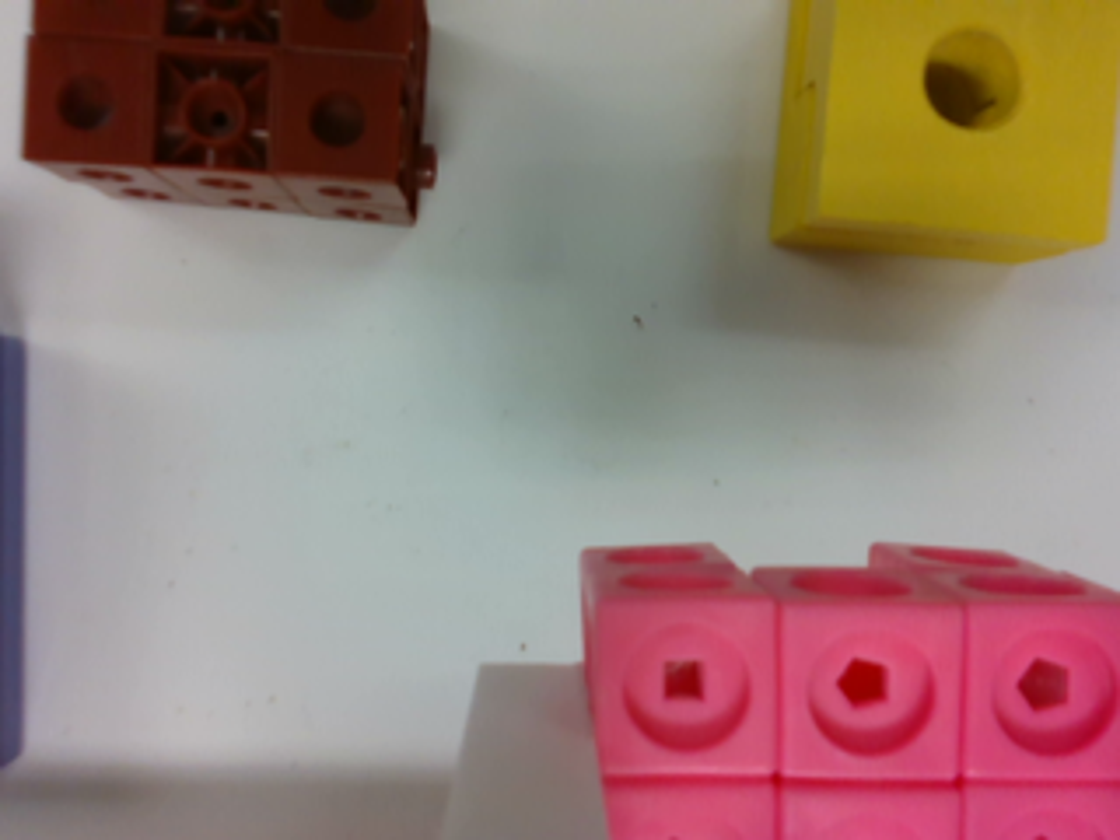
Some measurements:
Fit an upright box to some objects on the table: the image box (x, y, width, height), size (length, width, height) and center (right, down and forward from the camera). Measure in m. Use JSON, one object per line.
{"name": "dark red cube block", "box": [273, 52, 161, 165], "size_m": [0.022, 0.021, 0.038], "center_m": [-0.034, -0.046, 0.185]}
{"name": "dark red cube block", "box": [154, 42, 136, 168], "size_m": [0.021, 0.018, 0.039], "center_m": [-0.054, -0.047, 0.183]}
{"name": "dark red cube block", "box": [24, 35, 165, 168], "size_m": [0.020, 0.018, 0.038], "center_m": [-0.072, -0.048, 0.183]}

